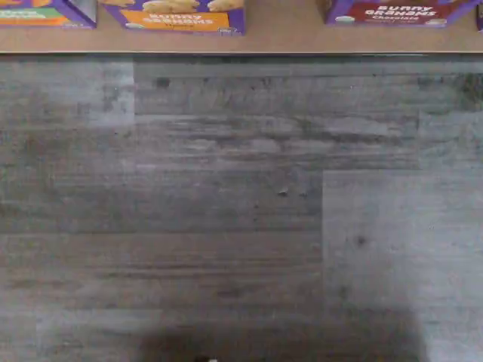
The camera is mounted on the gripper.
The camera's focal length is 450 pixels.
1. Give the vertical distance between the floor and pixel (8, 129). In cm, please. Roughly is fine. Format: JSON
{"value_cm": 0}
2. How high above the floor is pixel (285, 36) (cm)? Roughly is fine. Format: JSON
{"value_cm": 7}
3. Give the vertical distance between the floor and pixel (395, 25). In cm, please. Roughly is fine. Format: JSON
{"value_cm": 8}
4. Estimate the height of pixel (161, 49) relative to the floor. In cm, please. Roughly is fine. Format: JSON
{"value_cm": 7}
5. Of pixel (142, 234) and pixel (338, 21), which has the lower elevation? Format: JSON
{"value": "pixel (142, 234)"}
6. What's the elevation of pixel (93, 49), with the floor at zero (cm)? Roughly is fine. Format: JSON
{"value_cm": 7}
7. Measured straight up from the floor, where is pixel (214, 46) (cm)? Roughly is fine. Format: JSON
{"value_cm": 7}
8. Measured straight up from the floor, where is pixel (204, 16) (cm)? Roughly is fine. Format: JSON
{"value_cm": 15}
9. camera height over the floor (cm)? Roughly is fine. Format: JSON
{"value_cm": 61}
